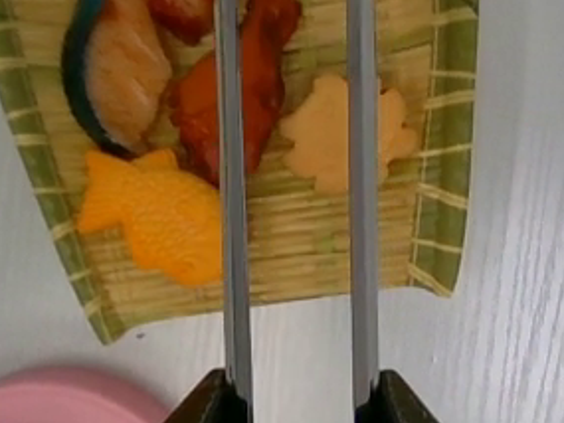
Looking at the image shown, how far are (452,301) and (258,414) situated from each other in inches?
3.41

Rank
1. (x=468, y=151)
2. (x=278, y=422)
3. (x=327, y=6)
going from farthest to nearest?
(x=278, y=422), (x=327, y=6), (x=468, y=151)

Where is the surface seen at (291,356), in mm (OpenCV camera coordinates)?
(4, 56, 295)

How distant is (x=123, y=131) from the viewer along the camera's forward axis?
27.1 cm

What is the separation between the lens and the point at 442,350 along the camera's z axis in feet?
0.950

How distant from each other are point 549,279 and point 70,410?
0.607ft

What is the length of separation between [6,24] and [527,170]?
7.43 inches

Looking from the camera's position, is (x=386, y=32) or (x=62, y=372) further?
(x=62, y=372)

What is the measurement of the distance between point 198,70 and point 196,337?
0.102m

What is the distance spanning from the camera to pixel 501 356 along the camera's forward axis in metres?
0.288

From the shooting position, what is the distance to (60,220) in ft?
0.876

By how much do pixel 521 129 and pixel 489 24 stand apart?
0.040m

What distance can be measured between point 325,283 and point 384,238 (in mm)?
26

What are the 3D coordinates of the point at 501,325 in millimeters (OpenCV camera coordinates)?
(83, 43, 287)

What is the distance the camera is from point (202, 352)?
29.8 cm

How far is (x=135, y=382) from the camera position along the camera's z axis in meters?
0.301

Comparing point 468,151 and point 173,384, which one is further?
point 173,384

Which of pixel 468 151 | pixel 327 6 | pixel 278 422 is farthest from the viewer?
pixel 278 422

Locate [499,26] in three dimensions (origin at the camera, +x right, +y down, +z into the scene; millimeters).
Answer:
(79, -67, 283)

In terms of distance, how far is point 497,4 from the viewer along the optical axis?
0.928ft

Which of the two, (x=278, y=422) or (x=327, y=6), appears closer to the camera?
(x=327, y=6)

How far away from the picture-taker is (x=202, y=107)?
0.833 ft

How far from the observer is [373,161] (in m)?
0.254
